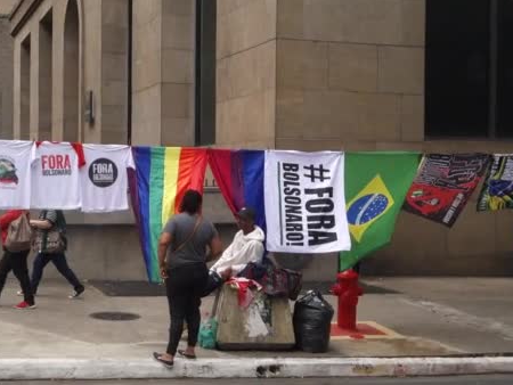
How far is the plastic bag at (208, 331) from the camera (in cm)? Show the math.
Opposite edges: (208, 317), (207, 349)
True size ≈ 33.5 cm
Size in the image = sqrt((208 - 207)^2 + (349 - 317)^2) = 32 px
Focal length ≈ 850 px
Depth = focal length * true size / size in the image = 850 * 33.5 / 32 = 889.8 cm
